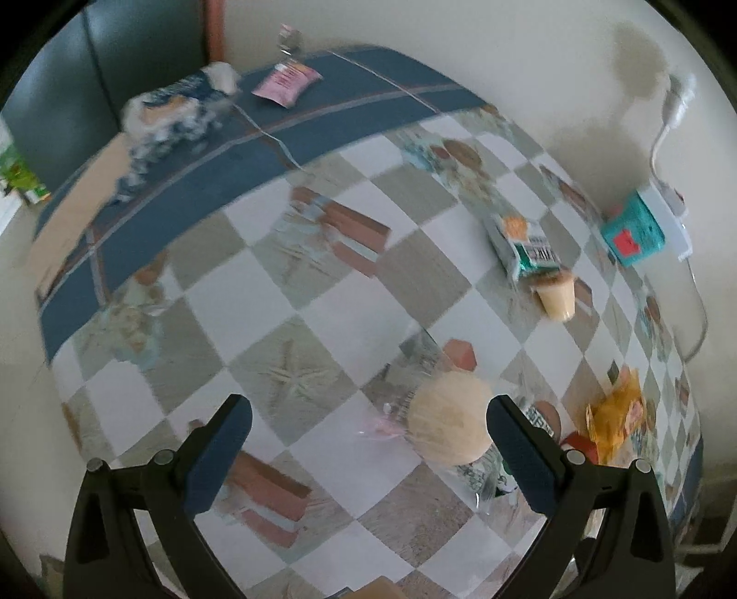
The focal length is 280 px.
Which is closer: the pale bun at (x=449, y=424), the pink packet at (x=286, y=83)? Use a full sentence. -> Of the two, the pale bun at (x=449, y=424) and the pink packet at (x=286, y=83), the one nearest the camera is the pale bun.
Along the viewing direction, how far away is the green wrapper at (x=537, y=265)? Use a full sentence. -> The image puts the green wrapper at (x=537, y=265) at a depth of 20.7 cm.
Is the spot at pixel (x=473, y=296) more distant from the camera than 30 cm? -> nope
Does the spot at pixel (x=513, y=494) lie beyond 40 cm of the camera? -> nope
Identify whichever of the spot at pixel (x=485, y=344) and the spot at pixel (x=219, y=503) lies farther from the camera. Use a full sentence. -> Looking at the spot at pixel (x=485, y=344) and the spot at pixel (x=219, y=503), the one further back is the spot at pixel (x=485, y=344).
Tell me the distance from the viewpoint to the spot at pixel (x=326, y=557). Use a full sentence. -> The spot at pixel (x=326, y=557) appears at a camera distance of 13.7 cm.
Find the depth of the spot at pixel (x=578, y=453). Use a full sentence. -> The image puts the spot at pixel (x=578, y=453) at a depth of 6.1 cm.
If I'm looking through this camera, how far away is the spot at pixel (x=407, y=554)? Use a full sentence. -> In camera coordinates, the spot at pixel (x=407, y=554) has a depth of 14.5 cm.
